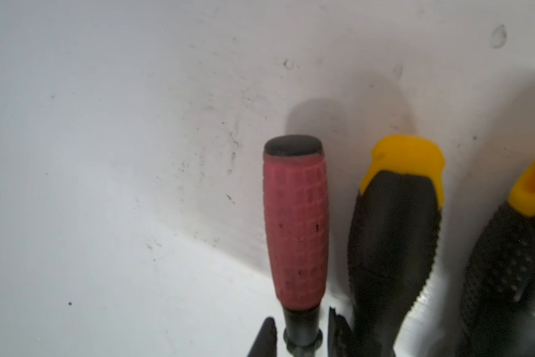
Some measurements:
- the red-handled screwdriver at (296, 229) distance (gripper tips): 0.042m
